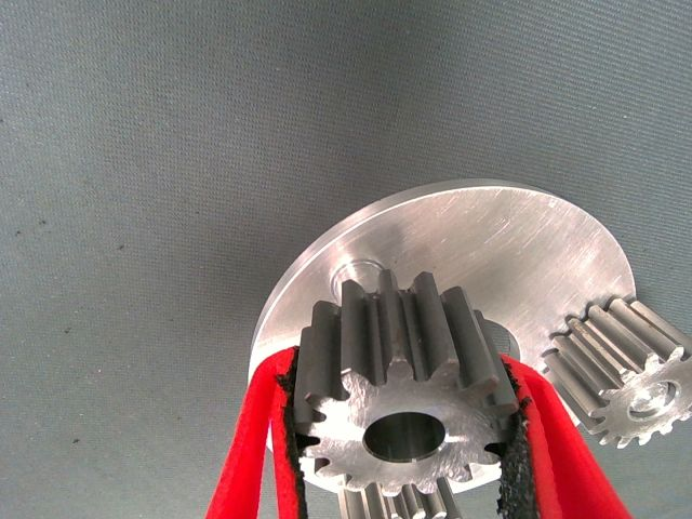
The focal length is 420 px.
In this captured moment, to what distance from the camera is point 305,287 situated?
11.9 cm

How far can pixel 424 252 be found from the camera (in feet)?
0.401

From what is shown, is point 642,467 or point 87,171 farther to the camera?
point 642,467

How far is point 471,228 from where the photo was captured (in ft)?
0.398

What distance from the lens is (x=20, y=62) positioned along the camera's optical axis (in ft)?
0.290

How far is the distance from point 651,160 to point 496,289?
0.060m

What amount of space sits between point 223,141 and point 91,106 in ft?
0.096

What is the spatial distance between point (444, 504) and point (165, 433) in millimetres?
98

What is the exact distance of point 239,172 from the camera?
0.351 feet

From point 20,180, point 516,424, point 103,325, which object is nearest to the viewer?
point 516,424

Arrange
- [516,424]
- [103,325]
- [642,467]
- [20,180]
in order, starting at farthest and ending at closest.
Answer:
[642,467]
[103,325]
[20,180]
[516,424]

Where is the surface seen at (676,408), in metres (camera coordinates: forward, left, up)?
(0.139, -0.108, -0.048)

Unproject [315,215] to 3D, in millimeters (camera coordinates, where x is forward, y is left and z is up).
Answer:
(116, 11, 13)

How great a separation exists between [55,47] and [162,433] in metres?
0.118

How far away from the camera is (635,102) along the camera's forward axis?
0.382 ft

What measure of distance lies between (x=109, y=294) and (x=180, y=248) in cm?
2.5

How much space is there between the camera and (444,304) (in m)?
0.090

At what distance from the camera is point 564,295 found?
14.1 cm

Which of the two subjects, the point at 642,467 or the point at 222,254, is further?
the point at 642,467

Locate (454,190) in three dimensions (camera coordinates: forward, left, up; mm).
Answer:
(115, -28, 20)

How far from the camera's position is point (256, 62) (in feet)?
0.314

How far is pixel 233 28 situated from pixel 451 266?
3.31 inches

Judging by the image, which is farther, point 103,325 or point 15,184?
point 103,325
